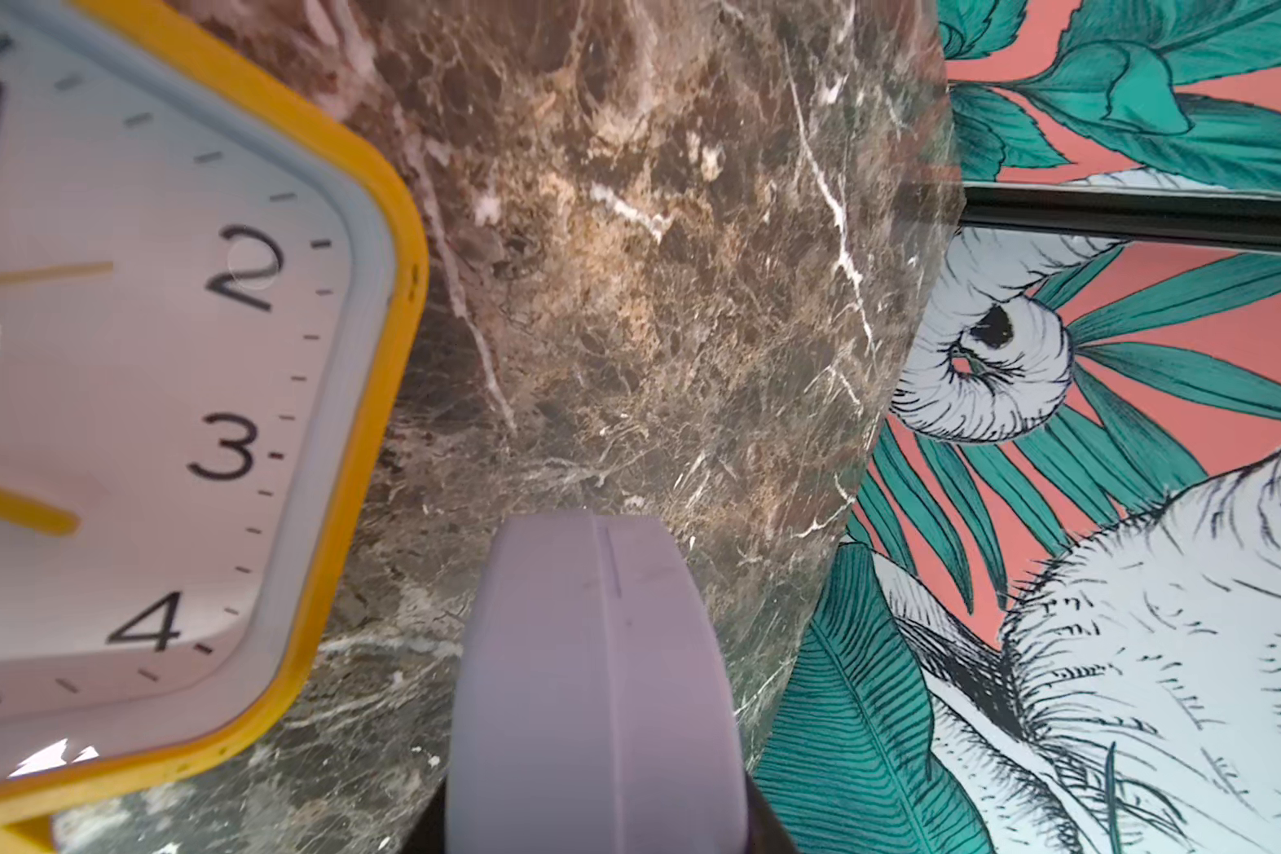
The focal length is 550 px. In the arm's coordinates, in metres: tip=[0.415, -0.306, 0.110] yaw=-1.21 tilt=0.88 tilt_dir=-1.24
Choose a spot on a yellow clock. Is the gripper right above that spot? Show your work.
Yellow clock: at (128, 259)
Going straight down, the gripper lands at: (336, 571)
Offset right in the image ~ -0.027 m
Offset up in the image ~ 0.080 m
Image right, in the arm's axes = (cos(yaw), sin(yaw)) = (cos(-1.21), sin(-1.21)) = (0.353, -0.936)
Image up, in the arm's axes = (-sin(yaw), cos(yaw)) = (0.936, 0.353)
Move = offset right * image right + offset up * image up = -0.027 * (0.353, -0.936) + 0.080 * (0.936, 0.353) = (0.065, 0.054) m
Target = tip + move = (0.415, -0.306) + (0.065, 0.054) = (0.480, -0.252) m
Distance to move = sqrt(0.065**2 + 0.054**2) = 0.085 m
Lined up (within 0.02 m)? 0.085 >= 0.02, so no
